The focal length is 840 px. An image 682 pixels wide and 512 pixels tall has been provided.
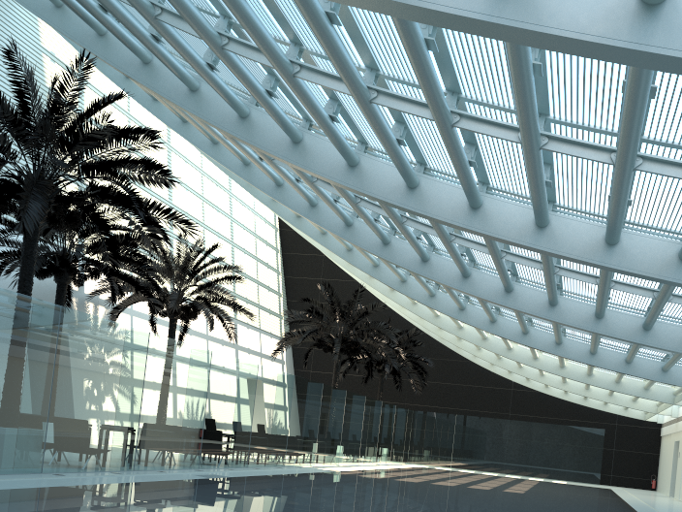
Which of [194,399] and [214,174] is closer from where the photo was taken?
[194,399]

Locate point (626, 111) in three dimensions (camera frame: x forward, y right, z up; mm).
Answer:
(7271, 2369, 1179)

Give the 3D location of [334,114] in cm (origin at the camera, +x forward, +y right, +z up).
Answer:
(1144, -8, 178)

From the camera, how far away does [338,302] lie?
1254 inches

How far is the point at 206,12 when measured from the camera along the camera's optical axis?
1038 centimetres

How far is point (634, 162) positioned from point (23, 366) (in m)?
8.96

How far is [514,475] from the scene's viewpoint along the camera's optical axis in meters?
39.1

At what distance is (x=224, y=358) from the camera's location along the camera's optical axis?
19.4 metres

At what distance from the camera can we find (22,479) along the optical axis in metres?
11.9

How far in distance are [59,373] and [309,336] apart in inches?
728

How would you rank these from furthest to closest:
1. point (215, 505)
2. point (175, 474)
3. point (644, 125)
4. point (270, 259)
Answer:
point (270, 259)
point (175, 474)
point (215, 505)
point (644, 125)

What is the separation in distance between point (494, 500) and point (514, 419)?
902 inches

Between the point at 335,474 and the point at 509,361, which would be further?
the point at 509,361

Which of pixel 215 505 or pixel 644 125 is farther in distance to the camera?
pixel 215 505

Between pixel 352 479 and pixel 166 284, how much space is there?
522 inches

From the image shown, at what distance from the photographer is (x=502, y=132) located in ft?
29.8

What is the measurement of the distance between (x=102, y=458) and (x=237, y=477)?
377 centimetres

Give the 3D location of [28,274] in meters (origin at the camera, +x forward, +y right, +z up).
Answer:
(14.40, -5.20, -0.34)

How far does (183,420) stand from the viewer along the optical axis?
689 inches

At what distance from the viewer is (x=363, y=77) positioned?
9.61m

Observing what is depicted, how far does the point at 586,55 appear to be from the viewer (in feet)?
19.3

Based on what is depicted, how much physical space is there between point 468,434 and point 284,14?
33561 millimetres

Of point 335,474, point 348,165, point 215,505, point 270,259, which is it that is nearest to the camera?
point 215,505
